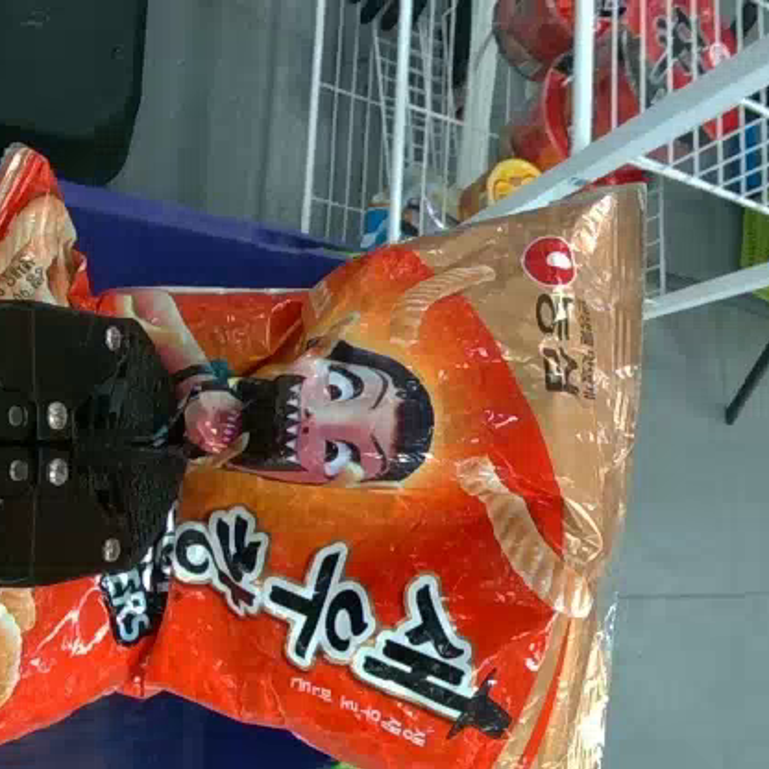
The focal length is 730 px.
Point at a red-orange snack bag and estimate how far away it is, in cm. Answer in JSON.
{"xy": [402, 512], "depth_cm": 16.6}
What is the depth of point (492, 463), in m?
0.16
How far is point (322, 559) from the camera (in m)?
0.17
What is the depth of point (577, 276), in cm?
16.9
